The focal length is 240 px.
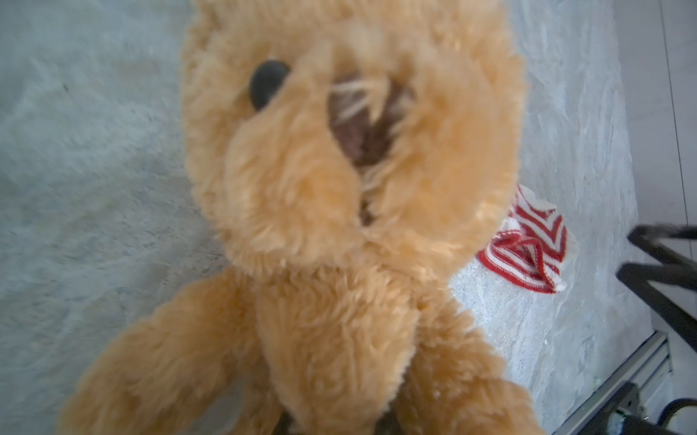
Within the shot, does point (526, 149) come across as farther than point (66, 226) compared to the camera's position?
Yes

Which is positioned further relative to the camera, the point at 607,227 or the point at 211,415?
the point at 607,227

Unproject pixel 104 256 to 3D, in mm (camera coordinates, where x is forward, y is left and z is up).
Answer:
(119, 114, -11)

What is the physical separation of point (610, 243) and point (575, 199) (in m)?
0.13

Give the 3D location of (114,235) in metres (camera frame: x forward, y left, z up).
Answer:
(0.121, 0.110, -0.001)

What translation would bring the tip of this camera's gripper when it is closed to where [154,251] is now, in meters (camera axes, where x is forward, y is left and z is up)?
(0.034, 0.095, 0.041)

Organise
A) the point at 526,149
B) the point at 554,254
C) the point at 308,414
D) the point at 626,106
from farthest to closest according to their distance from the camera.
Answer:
the point at 626,106, the point at 526,149, the point at 554,254, the point at 308,414

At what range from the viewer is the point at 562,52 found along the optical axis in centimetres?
35.9

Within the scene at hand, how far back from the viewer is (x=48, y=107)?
4.45 inches

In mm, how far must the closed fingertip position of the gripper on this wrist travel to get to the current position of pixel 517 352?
281

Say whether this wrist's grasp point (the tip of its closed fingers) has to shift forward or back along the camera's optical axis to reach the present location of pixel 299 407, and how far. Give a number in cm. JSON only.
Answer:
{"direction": "back", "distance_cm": 3.3}

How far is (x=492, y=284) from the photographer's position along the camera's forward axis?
0.844ft

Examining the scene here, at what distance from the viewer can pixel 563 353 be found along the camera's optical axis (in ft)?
1.05

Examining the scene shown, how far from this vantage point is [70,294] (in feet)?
0.37

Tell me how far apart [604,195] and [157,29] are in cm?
61.2

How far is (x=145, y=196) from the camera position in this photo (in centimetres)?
12.7

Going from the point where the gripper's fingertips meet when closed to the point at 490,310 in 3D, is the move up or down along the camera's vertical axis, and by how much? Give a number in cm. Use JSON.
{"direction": "down", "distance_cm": 2.7}

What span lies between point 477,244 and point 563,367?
0.40 metres

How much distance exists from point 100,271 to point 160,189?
0.05 m

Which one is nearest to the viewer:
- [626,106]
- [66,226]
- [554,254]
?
[66,226]

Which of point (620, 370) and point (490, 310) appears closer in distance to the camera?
point (490, 310)

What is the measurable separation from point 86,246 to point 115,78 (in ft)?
0.27

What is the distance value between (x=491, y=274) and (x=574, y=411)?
0.816ft

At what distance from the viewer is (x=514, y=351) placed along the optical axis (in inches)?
10.65

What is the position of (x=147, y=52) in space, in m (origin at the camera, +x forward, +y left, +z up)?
(0.131, 0.102, 0.091)

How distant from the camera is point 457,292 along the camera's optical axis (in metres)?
0.23

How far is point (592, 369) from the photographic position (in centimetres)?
35.6
